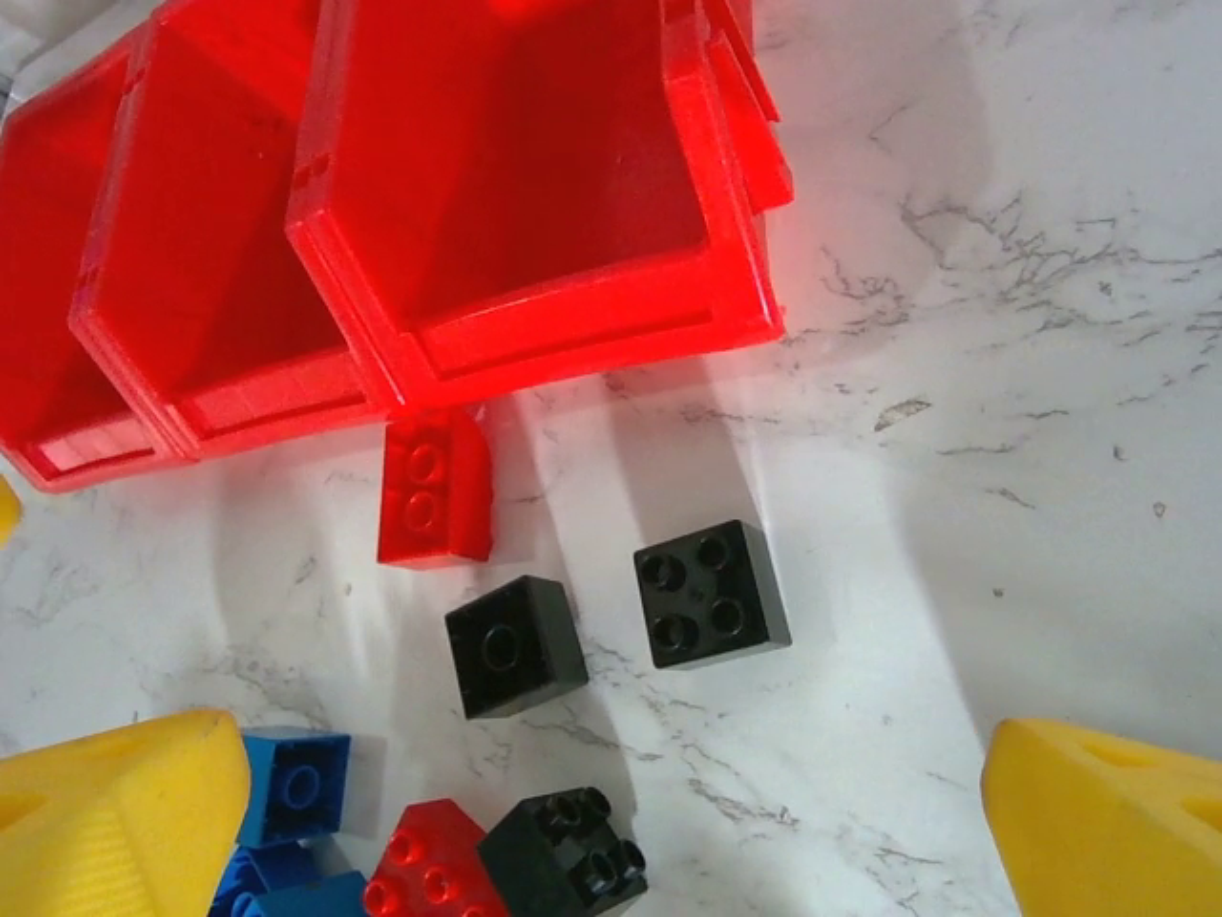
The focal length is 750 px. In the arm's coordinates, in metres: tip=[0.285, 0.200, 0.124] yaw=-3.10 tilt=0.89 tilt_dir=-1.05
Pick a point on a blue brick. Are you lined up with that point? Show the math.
Blue brick: at (298, 765)
Spot straight below the gripper: (842, 739)
Gap right in the image ≈ -0.173 m
Gap up in the image ≈ -0.010 m
Image right, in the arm's axes = (cos(yaw), sin(yaw)) = (cos(-3.10), sin(-3.10)) = (-0.999, -0.042)
Image up, in the arm's axes = (-sin(yaw), cos(yaw)) = (0.042, -0.999)
Move = gap right * image right + gap up * image up = -0.173 * (-0.999, -0.042) + (-0.010) * (0.042, -0.999) = (0.172, 0.017) m
Goal = tip + move = (0.285, 0.200) + (0.172, 0.017) = (0.457, 0.217) m
Length of the move = sqrt(0.172^2 + 0.017^2) = 0.173 m
Lined up (within 0.02 m)? 0.173 >= 0.02, so no
